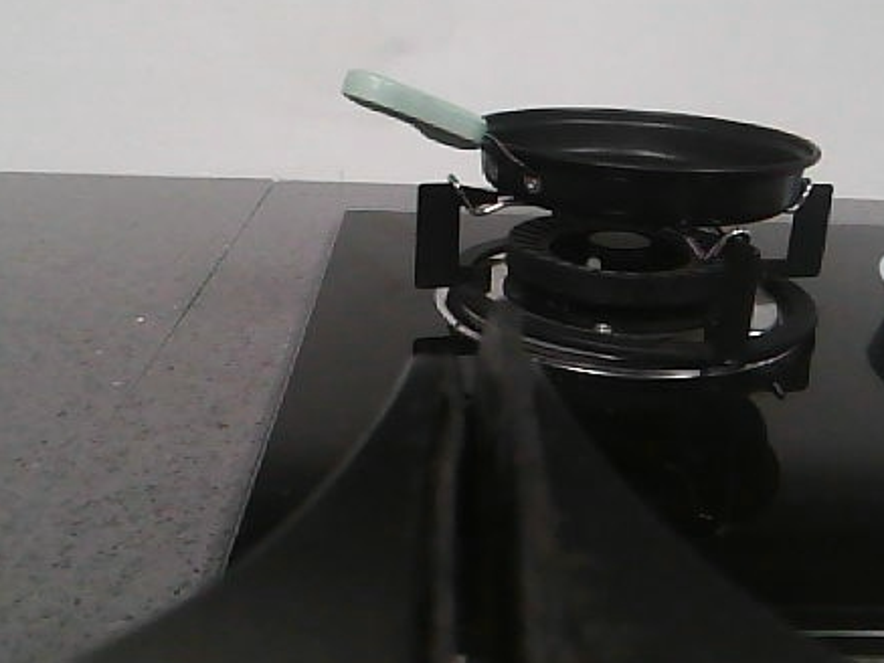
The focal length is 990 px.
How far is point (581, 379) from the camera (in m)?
0.402
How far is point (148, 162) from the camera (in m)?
0.736
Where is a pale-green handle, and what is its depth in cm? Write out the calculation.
Location: (448, 124)
Edges: (344, 80), (480, 137)
Span in the image = sqrt((480 - 344)^2 + (137 - 80)^2) = 147 px
Physical span: about 6.0 cm
Distance from the camera = focal length * physical span / span in the image = 990 * 6.0 / 147 = 40.4 cm
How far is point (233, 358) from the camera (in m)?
0.424
